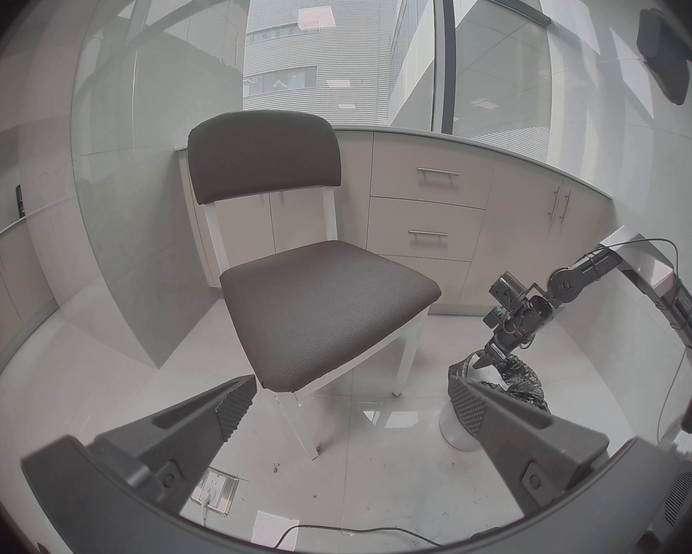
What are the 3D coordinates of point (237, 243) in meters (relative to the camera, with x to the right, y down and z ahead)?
(-0.473, -0.145, 0.829)

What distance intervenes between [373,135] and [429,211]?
329mm

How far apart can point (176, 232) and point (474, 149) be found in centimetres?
119.4

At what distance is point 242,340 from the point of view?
0.867ft

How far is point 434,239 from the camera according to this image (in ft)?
2.471

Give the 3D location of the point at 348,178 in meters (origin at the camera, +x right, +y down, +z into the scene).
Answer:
(0.007, -0.343, 0.672)

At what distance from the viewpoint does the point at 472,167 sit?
602mm

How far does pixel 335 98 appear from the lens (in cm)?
90.9

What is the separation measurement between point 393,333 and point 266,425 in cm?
51.3

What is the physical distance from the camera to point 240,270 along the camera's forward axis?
1.474ft

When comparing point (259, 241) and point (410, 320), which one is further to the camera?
point (259, 241)

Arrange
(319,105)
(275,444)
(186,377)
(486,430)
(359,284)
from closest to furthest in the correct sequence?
(486,430) → (359,284) → (275,444) → (186,377) → (319,105)

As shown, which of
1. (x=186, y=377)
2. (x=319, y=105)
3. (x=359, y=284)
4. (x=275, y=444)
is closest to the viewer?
(x=359, y=284)

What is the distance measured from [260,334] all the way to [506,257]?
96.7 centimetres

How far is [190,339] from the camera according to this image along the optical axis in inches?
30.74

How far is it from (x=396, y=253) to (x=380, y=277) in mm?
420

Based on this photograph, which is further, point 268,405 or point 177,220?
point 177,220

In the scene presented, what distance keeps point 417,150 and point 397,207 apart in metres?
0.208

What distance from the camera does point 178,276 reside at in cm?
74.5

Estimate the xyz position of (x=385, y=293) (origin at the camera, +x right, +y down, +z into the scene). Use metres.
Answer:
(0.070, 0.029, 0.361)

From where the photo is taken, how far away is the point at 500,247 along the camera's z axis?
2.412ft

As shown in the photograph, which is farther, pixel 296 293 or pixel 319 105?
pixel 319 105

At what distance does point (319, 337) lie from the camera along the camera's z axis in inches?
10.42
